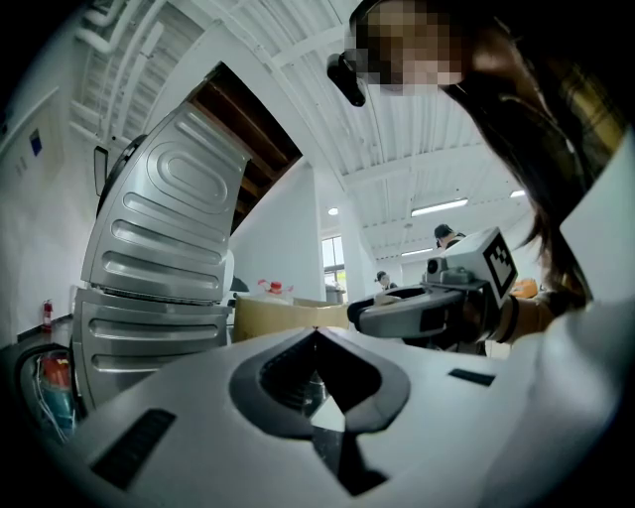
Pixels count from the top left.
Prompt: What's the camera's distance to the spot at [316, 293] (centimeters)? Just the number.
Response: 120.3

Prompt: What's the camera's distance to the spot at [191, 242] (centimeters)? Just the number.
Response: 43.5

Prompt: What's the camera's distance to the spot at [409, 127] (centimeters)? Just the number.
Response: 129.3

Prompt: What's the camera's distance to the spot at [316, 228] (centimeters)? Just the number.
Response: 136.9

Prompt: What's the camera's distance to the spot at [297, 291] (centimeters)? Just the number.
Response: 127.4

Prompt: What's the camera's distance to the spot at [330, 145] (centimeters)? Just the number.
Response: 159.8

